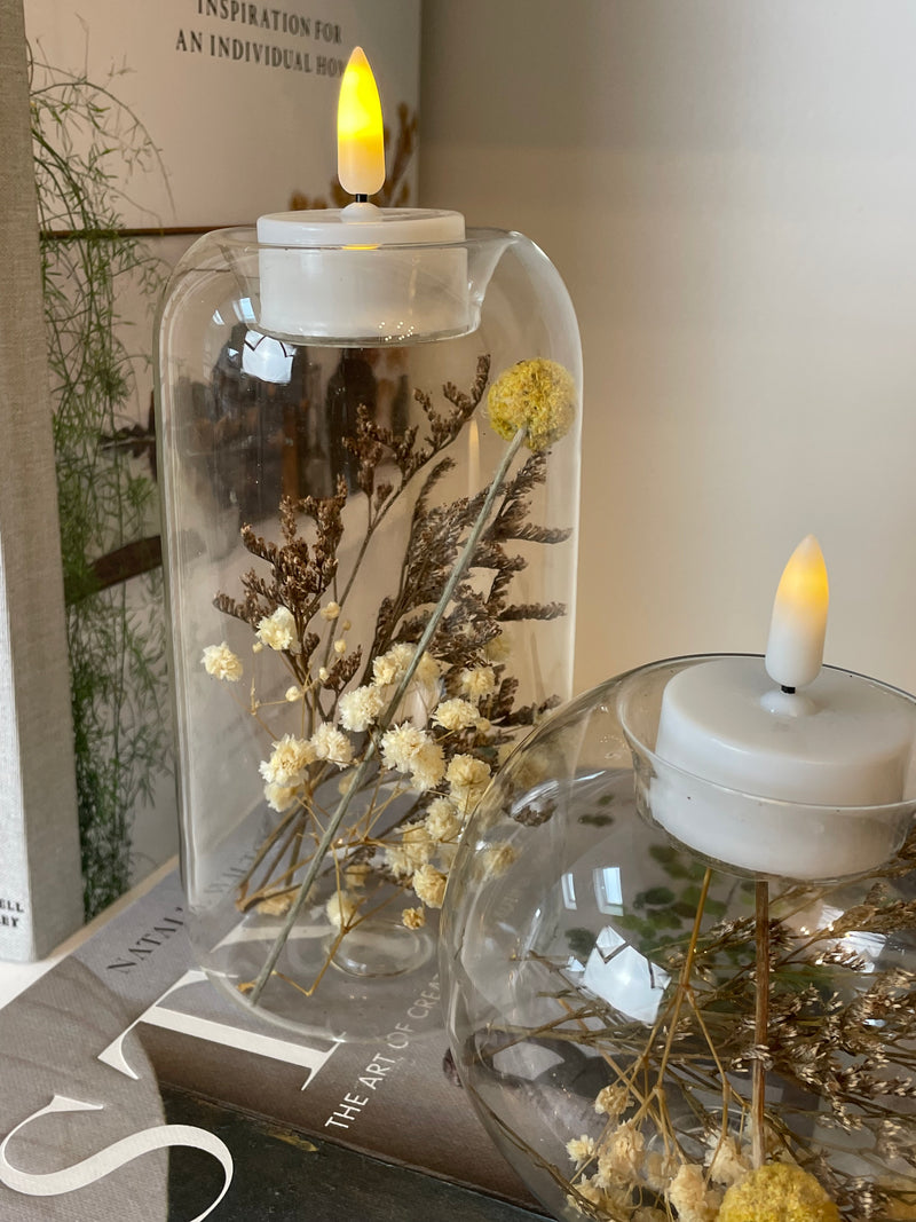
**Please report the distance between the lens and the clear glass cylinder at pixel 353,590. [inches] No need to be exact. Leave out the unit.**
13

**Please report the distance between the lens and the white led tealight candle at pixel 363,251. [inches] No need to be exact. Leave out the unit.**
12

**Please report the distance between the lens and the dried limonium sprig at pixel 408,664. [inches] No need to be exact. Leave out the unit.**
13

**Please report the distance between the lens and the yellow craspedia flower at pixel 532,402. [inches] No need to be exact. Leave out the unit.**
13

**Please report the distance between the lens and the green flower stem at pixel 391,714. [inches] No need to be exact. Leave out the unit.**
13

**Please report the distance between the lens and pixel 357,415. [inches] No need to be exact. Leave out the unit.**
12

